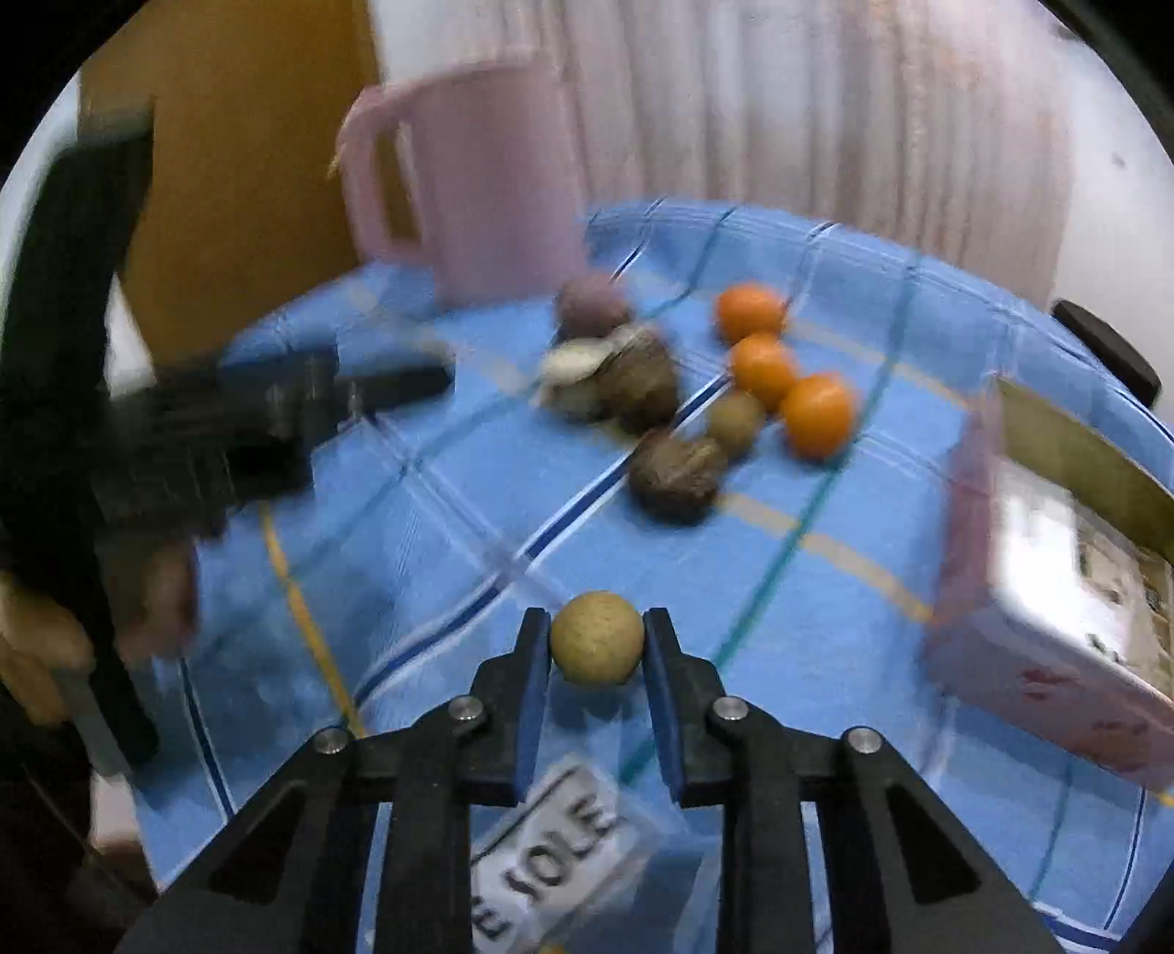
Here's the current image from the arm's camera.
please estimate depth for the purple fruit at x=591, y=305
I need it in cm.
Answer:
Roughly 21.8 cm.
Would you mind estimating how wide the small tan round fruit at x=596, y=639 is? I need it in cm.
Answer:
Roughly 2.4 cm.
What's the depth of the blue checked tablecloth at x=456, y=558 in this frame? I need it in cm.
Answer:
Roughly 16.4 cm.
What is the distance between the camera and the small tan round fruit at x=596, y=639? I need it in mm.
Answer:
Roughly 106 mm.
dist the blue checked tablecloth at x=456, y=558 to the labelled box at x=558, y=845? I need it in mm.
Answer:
Roughly 107 mm.
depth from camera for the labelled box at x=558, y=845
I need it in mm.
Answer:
Roughly 94 mm.
